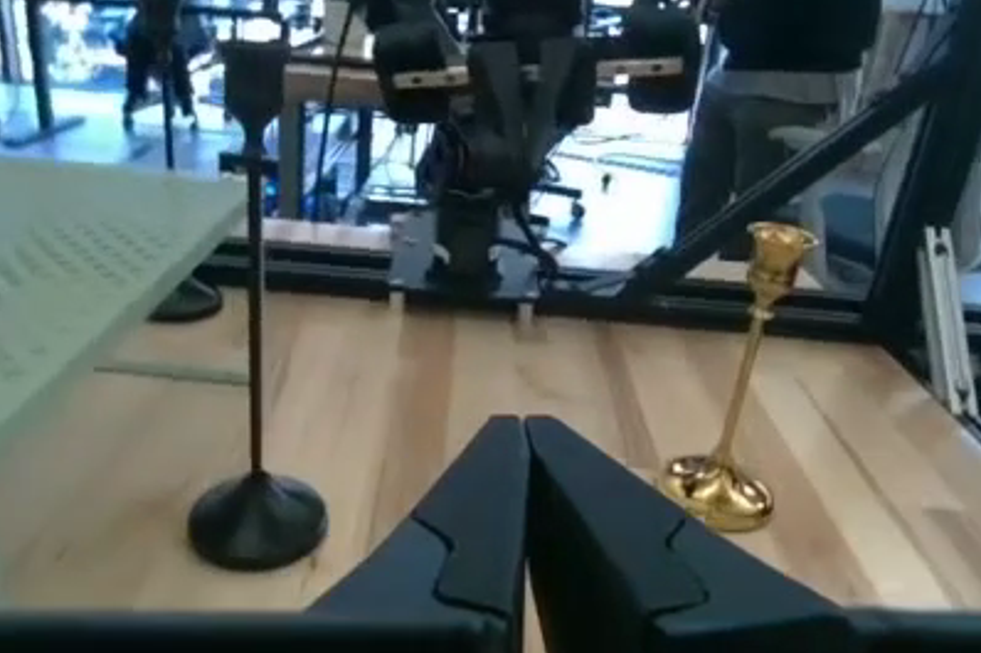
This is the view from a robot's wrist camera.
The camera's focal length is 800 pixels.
[request] How far are the pincers' tips from the black holder located at (260, 518) in inches?
[reply] 12.6 inches
